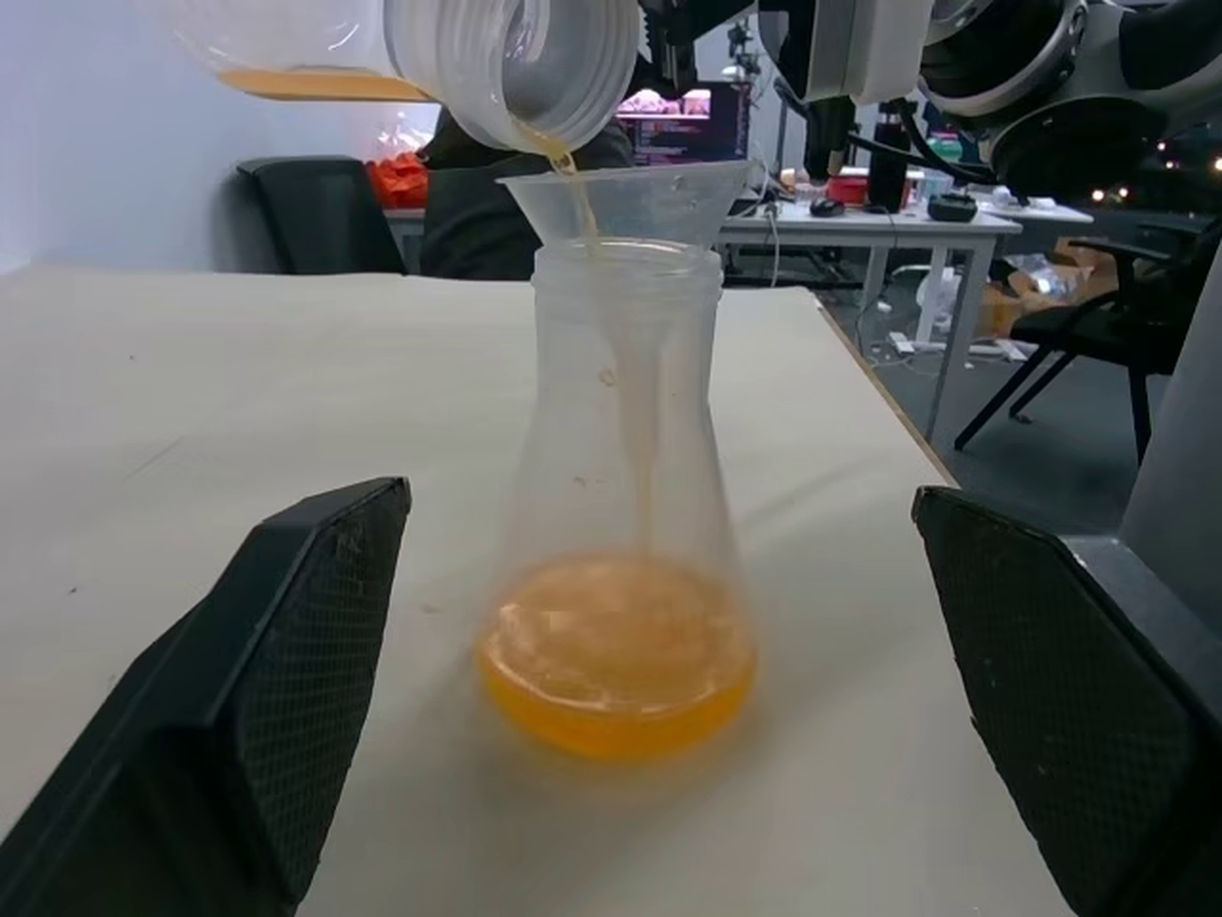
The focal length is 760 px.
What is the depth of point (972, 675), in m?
0.087
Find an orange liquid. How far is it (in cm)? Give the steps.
Location: (604, 686)
Edges: (480, 657), (755, 657)
Size in the image = 755 - 480 = 275 px
Physical size ≈ 8.1 cm
Depth = focal length * physical size / size in the image = 760 * 8.1 / 275 = 22.4 cm
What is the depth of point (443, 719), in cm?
21.3
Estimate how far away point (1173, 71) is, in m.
0.285
